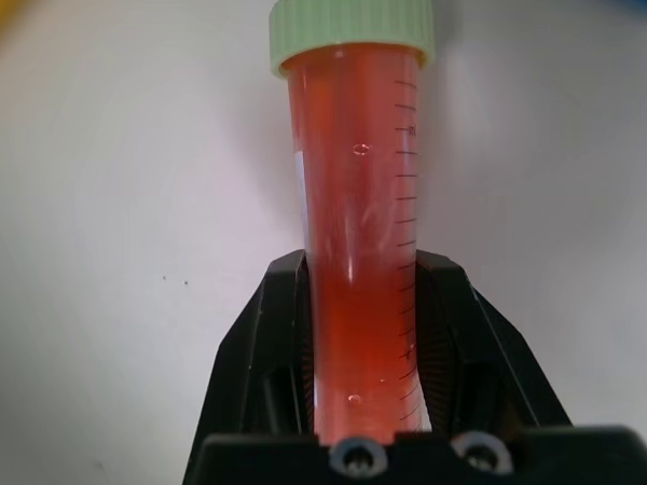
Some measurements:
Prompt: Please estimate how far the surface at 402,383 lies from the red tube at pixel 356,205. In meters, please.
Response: 0.042 m or so.

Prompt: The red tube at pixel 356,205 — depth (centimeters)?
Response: 8.3 cm.

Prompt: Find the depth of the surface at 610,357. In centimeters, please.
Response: It's roughly 12.6 cm from the lens.

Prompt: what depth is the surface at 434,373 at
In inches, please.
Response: 3.2 in.

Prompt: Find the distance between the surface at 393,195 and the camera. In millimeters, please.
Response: It's about 84 mm away.

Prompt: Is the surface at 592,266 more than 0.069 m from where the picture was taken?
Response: Yes

